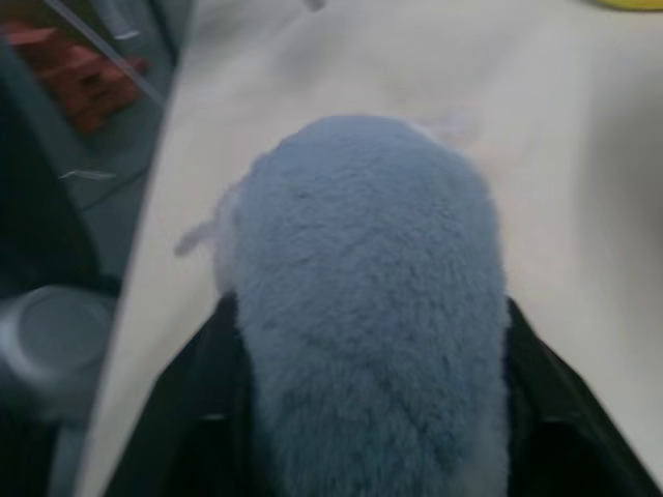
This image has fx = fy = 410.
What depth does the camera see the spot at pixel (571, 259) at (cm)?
13.2

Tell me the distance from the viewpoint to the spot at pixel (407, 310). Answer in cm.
6.0

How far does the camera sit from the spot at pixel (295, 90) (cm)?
24.5

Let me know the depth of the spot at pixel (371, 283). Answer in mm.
61

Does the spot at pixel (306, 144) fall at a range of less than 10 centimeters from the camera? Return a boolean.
True

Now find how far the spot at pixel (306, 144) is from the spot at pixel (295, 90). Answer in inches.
7.3

